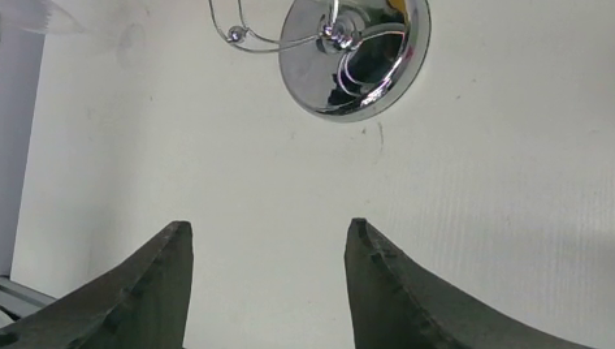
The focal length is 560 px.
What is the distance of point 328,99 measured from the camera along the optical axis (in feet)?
1.625

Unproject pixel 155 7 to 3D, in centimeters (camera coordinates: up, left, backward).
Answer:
(20.9, 19.1, -68.8)

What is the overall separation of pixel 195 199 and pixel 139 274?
0.514 m

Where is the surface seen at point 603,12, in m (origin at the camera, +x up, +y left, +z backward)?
(0.110, -0.201, -0.387)

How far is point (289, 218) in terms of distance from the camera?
528mm

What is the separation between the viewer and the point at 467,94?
0.438 meters

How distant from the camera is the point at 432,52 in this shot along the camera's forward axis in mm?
459

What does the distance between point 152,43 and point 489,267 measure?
47.8 cm

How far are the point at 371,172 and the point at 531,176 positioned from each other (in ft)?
0.423

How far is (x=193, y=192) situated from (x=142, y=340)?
1.741ft

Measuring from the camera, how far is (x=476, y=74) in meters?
0.435

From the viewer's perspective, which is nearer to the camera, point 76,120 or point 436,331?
point 436,331

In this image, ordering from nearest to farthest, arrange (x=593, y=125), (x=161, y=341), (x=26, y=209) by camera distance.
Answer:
(x=161, y=341), (x=593, y=125), (x=26, y=209)

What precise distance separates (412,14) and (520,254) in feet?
0.664

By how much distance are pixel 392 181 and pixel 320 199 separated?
0.073 metres

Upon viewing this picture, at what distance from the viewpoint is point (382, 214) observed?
0.470 meters

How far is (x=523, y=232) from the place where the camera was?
403 mm

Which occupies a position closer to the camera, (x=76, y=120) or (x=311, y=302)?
(x=311, y=302)

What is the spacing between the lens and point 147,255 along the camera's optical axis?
113 mm

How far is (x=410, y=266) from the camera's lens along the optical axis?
0.110 m

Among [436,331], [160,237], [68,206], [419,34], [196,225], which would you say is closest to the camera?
[436,331]

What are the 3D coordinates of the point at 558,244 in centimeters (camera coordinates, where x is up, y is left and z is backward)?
(-4.7, -16.9, -38.9)

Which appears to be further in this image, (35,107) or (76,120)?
(35,107)
